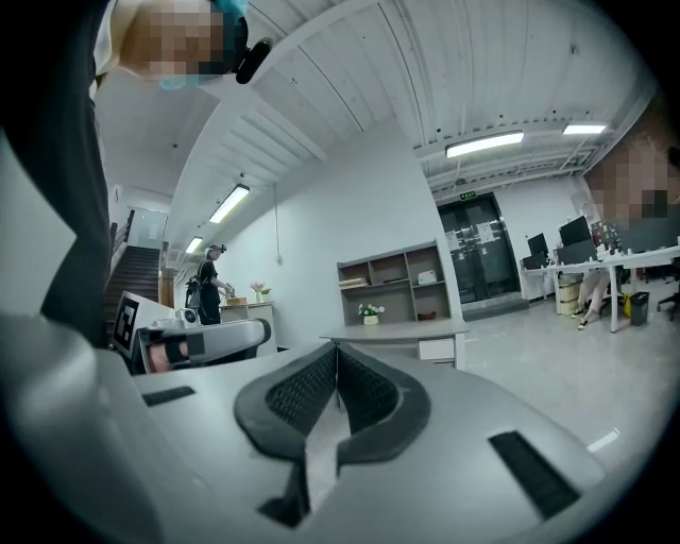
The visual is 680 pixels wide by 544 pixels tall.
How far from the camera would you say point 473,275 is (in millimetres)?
3069

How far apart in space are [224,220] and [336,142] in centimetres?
289.8

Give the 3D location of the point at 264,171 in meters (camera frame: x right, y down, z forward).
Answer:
(-1.162, -1.417, 2.052)

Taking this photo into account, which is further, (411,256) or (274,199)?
(274,199)

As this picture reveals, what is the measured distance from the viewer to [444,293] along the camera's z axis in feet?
3.740

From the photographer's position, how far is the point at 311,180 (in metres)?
1.942

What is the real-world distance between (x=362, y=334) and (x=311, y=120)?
2.227 m

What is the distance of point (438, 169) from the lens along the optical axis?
2.349m

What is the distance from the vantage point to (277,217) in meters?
2.225

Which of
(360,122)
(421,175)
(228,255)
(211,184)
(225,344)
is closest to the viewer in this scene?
(225,344)

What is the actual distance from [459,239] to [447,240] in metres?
0.281

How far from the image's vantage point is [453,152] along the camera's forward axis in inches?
58.92

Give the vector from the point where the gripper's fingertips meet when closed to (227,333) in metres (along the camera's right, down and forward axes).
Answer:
(-0.096, 0.007, 0.014)

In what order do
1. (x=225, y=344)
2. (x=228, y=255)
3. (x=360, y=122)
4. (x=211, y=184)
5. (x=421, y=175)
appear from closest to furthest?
(x=225, y=344), (x=421, y=175), (x=360, y=122), (x=211, y=184), (x=228, y=255)

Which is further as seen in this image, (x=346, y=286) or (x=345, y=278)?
(x=345, y=278)

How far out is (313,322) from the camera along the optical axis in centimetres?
176.8

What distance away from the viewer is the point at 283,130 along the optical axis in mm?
1483

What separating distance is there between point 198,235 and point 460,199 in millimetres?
6454

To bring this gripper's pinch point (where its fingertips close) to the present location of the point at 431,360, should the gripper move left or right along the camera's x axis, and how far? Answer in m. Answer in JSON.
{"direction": "right", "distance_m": 0.548}

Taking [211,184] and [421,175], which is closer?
[421,175]

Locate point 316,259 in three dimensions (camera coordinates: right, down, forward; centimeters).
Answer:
(-29.3, -7.6, 180.8)

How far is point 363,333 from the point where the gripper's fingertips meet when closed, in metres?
1.127

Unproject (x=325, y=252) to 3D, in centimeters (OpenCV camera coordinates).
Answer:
(-17.7, -15.5, 174.3)

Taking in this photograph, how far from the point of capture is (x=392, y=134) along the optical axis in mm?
1429

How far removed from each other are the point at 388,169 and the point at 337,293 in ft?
4.518

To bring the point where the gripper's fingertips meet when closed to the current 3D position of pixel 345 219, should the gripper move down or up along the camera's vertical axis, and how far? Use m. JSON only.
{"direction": "up", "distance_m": 0.547}

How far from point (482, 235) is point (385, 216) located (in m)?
3.269
